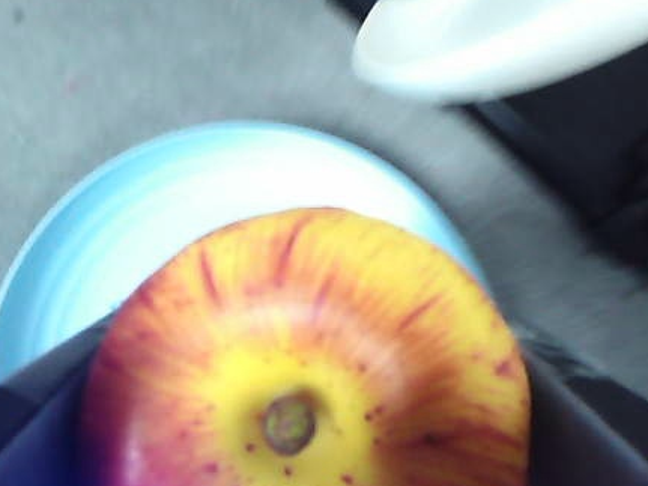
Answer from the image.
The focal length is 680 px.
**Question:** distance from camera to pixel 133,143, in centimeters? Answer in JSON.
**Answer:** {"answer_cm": 29.8}

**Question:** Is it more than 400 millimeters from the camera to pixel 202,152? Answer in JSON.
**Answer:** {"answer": false}

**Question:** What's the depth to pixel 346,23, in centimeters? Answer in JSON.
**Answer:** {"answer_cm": 30.8}

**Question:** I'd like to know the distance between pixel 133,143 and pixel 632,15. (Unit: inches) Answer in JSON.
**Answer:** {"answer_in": 8.3}

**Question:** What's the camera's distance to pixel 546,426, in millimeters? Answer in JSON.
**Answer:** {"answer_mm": 104}

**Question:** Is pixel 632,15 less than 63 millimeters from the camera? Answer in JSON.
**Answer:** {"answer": false}

